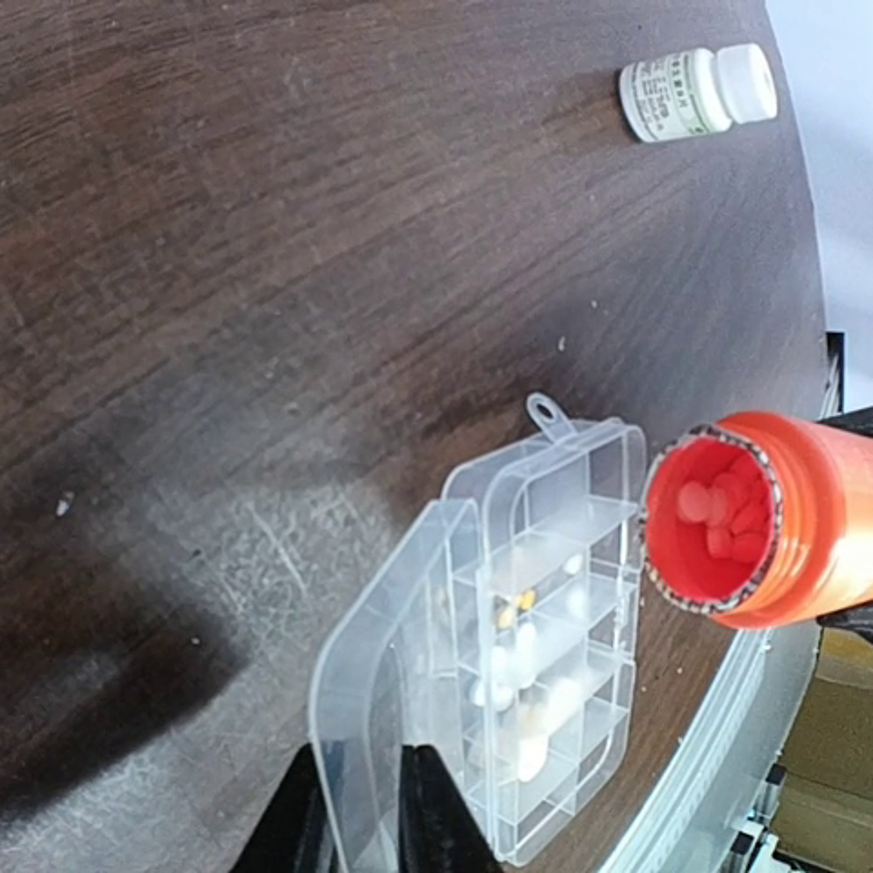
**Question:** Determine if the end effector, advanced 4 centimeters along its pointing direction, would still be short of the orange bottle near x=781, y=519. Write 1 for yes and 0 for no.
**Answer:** 0

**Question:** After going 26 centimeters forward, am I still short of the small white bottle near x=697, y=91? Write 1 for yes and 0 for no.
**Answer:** 0

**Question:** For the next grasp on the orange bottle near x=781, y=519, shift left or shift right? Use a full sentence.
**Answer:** The orange bottle near x=781, y=519 is positioned to the gripper's right.

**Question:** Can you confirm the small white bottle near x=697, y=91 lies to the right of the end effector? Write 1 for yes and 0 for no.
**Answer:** 1

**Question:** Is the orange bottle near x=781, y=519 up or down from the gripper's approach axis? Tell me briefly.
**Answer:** Move the gripper up.

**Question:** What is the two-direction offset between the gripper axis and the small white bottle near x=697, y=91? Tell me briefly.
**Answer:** You'd move 10.3 centimeters right and 12.9 centimeters up.

